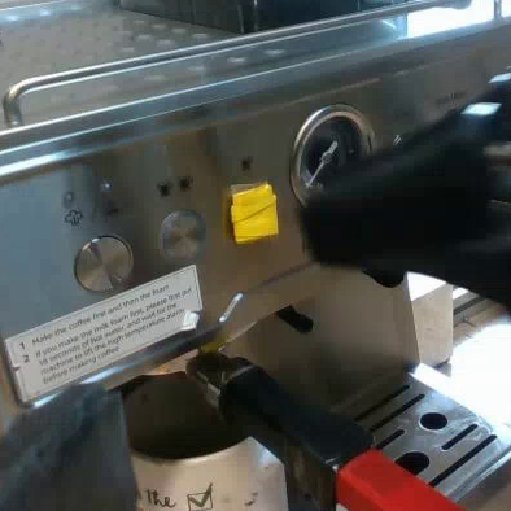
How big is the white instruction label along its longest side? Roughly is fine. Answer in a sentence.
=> The physical length of the white instruction label comes to roughly 7 cm.
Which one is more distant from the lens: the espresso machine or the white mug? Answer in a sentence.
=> Comparing the white mug and the espresso machine, the more distant object is the white mug.
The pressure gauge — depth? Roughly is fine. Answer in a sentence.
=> From the look of it, the pressure gauge is 32 cm from the camera.
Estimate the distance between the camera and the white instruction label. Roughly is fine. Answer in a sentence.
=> Relative to the camera, the white instruction label sits at a depth of 27 cm.
